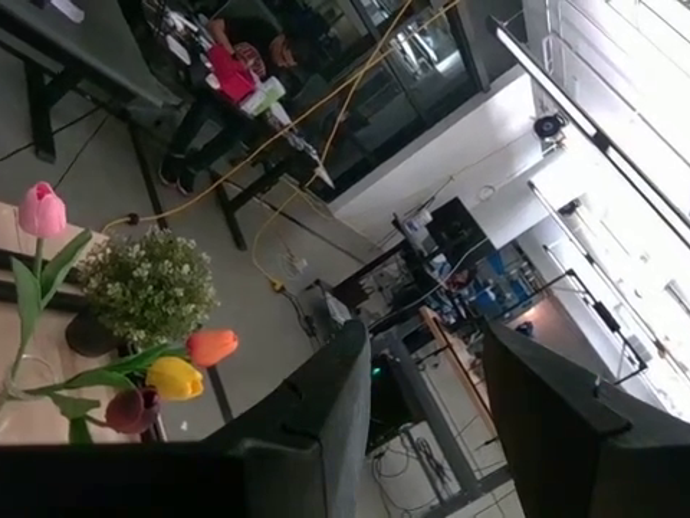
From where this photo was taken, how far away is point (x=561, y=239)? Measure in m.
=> It's about 4.907 m away.
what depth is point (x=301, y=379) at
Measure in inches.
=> I'd say 3.0 in.
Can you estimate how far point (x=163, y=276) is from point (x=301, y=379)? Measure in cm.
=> I get 59.8 cm.
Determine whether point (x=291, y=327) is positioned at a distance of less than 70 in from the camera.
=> no
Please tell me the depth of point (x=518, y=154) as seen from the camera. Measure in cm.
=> 545.6 cm from the camera.
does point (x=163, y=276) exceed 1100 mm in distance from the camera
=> no
